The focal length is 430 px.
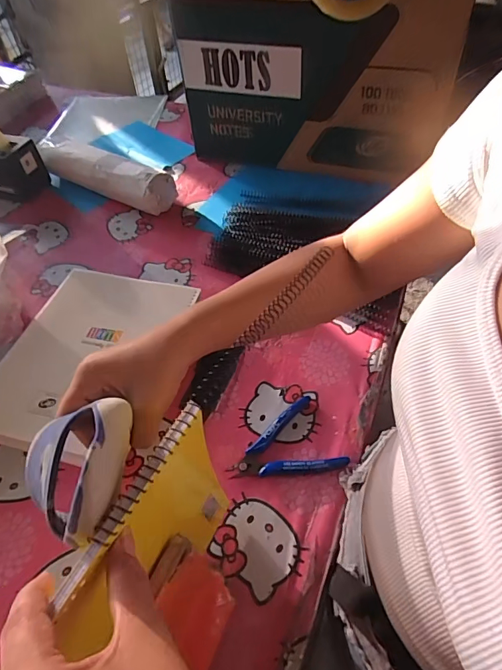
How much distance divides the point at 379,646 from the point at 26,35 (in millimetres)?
2853

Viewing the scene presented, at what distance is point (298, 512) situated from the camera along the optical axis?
430mm

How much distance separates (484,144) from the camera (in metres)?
0.233

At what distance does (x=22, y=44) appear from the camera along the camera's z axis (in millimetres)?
2206

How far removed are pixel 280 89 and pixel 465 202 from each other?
1.816 ft

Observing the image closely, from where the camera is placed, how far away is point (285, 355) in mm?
547

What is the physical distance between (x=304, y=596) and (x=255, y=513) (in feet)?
0.272

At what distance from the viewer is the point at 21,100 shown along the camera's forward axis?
105.3 cm

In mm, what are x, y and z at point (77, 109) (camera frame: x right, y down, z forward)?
(-416, -544, 1027)

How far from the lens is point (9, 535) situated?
44.0 cm

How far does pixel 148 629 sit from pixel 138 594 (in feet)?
0.063

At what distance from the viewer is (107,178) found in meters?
0.767

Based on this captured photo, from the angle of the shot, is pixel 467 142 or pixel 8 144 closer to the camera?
pixel 467 142

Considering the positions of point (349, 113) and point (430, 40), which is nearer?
point (430, 40)

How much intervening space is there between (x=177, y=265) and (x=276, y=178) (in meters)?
0.280

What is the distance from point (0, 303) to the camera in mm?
616

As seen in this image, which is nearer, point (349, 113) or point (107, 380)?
point (107, 380)

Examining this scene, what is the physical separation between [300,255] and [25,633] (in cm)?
32.1

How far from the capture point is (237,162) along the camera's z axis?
83.5 centimetres

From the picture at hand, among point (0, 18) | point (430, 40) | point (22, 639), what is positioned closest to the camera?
point (22, 639)

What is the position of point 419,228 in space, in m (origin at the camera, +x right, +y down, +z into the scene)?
(0.118, -0.075, 0.298)

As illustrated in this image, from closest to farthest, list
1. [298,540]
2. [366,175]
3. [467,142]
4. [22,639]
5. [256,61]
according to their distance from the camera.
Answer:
1. [22,639]
2. [467,142]
3. [298,540]
4. [256,61]
5. [366,175]

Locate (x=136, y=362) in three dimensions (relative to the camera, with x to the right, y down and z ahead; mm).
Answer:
(-86, 20, 328)
